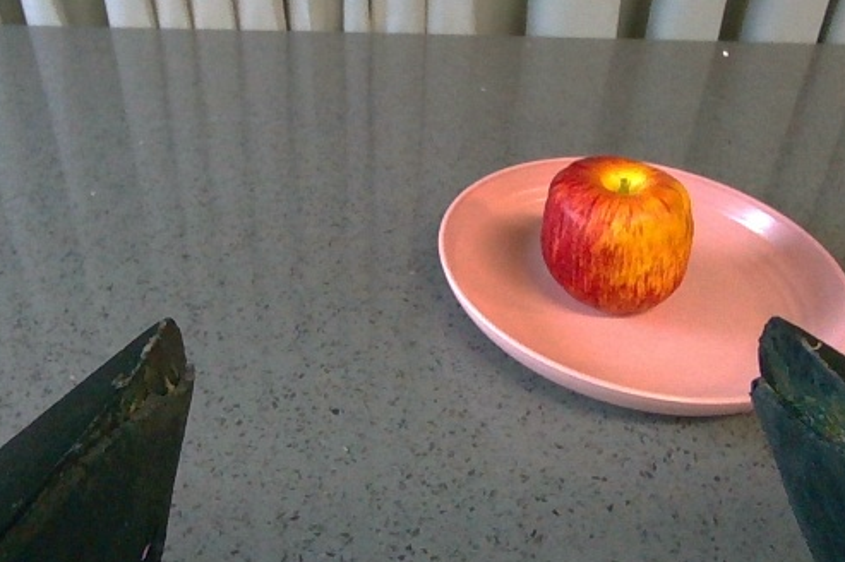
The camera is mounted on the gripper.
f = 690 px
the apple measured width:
6.7 cm
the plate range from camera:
32.4 cm
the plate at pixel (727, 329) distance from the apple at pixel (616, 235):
8.3 cm
